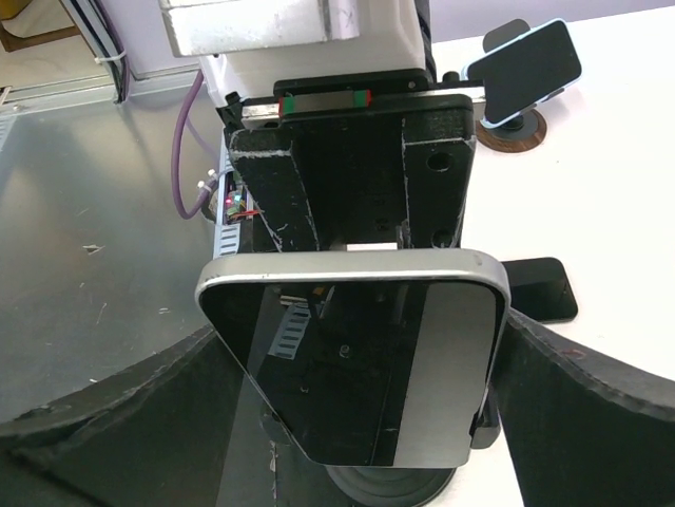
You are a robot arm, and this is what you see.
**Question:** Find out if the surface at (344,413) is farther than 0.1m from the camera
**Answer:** Yes

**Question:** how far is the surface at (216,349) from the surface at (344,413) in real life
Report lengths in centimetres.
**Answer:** 5.4cm

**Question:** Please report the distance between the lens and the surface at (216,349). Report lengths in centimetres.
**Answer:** 12.0cm

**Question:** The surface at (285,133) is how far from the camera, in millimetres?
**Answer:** 143mm

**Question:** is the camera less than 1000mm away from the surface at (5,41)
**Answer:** No

